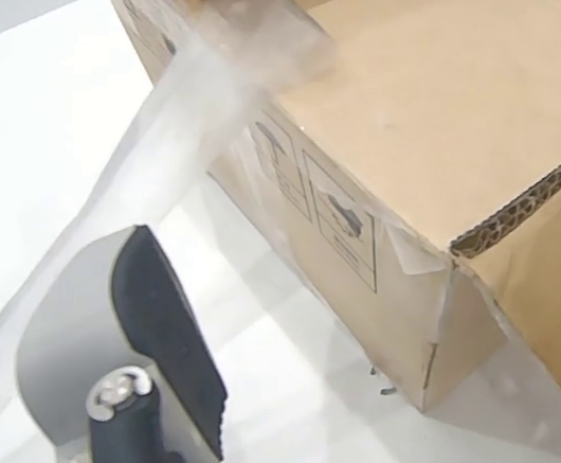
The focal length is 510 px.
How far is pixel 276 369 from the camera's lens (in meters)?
0.277

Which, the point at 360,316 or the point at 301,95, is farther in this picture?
the point at 360,316

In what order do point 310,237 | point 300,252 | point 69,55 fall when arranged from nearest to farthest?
point 310,237, point 300,252, point 69,55

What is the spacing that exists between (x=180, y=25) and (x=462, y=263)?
0.138 meters

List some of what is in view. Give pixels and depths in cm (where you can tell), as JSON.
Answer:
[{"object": "brown cardboard box", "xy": [459, 106], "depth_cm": 14.5}, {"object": "clear tape strip", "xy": [163, 150]}]

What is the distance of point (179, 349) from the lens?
0.110 m

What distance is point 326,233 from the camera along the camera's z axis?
0.623ft

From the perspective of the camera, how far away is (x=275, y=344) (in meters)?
0.285

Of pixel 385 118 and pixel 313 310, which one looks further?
pixel 313 310

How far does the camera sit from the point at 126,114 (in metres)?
0.396

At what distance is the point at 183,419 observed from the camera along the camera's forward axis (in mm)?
91

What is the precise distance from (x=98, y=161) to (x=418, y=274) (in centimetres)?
29.3

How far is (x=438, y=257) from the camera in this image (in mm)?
122

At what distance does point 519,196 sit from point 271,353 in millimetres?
190

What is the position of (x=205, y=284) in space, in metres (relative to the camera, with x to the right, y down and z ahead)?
(-0.043, 0.031, 0.313)

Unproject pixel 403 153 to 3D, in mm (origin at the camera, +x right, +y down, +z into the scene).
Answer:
(34, -22, 139)

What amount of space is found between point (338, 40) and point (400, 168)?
2.26 inches

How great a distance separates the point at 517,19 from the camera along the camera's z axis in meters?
0.161
